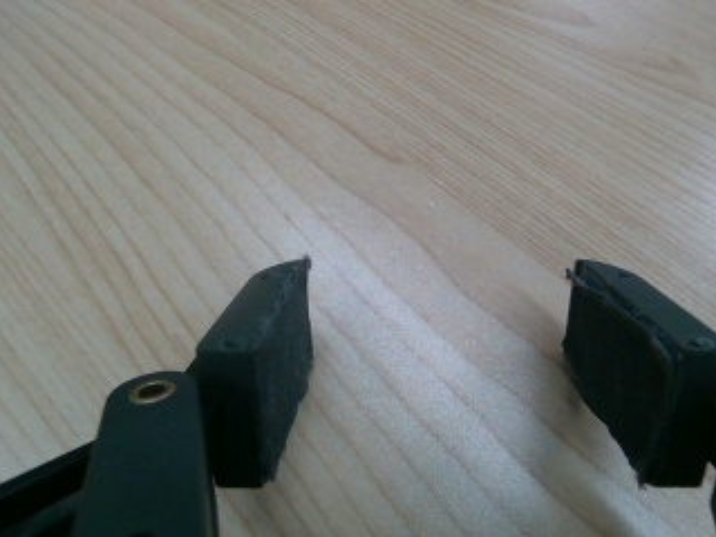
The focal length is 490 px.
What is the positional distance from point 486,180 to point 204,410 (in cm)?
9.6

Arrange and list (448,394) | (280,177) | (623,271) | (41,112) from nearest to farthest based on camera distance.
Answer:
1. (623,271)
2. (448,394)
3. (280,177)
4. (41,112)

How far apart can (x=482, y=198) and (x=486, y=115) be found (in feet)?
0.105

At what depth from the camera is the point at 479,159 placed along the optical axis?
0.135m

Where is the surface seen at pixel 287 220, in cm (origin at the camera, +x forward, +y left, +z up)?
(13.0, 1.8, 1.3)

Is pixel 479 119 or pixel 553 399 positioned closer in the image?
pixel 553 399

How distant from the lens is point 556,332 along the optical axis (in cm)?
10.7

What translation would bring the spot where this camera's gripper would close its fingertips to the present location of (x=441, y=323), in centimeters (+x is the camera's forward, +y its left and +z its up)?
(0.0, -0.1, -0.6)

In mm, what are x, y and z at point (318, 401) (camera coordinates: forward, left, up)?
(104, 8, -28)

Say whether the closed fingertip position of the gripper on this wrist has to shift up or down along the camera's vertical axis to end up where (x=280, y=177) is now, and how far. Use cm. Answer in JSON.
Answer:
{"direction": "up", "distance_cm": 3.2}

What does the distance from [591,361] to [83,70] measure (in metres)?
0.176

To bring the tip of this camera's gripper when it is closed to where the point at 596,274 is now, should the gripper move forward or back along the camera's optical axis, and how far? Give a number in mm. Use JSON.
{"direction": "back", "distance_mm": 30}

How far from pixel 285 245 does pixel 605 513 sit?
9.2 centimetres

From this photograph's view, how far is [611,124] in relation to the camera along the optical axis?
0.455ft

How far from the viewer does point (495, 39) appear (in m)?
0.163

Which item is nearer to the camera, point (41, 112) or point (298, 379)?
point (298, 379)

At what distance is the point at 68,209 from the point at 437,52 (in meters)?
0.121

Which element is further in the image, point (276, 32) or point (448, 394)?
point (276, 32)

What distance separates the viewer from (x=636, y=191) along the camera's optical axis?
4.95 inches

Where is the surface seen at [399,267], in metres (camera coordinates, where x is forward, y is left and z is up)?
(0.120, -0.010, 0.000)

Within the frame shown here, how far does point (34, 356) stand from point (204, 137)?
0.237 ft

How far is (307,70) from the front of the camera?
0.160m

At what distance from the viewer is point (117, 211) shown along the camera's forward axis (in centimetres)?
13.5

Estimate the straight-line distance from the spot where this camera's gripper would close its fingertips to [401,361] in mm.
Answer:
17

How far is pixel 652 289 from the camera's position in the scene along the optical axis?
0.243 feet

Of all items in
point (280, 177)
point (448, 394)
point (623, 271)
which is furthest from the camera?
point (280, 177)

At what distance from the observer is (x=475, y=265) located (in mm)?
118
